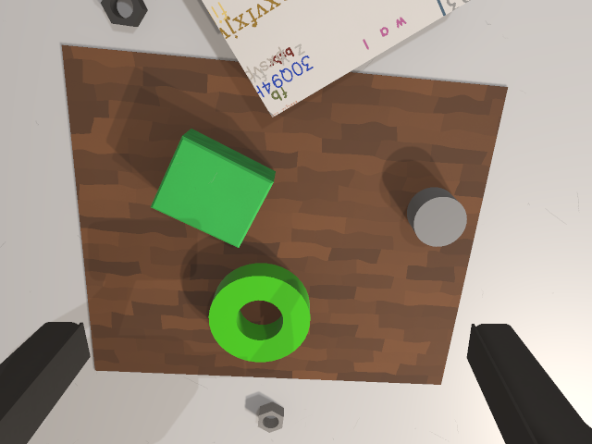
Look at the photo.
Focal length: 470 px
By my estimate, the block seen at (213, 188) is 27.9 cm from the camera.
Going straight from the block seen at (213, 188) to the nut seen at (121, 20) covers 10.3 cm.
Of the surface at (70, 198) and the nut seen at (121, 20), the lower depth value goes to the nut seen at (121, 20).
The distance of the cylinder seen at (437, 216) from the surface at (124, 310) is about 22.7 cm.
In this image, the depth of the cylinder seen at (437, 216) is roughly 29.0 cm.
The surface at (124, 310) has a depth from the camera of 34.0 cm.
Seen from the camera, the surface at (262, 244) lies at a depth of 32.1 cm.
Of the pair the surface at (441, 73) and the surface at (223, 325), the one farther out is the surface at (223, 325).
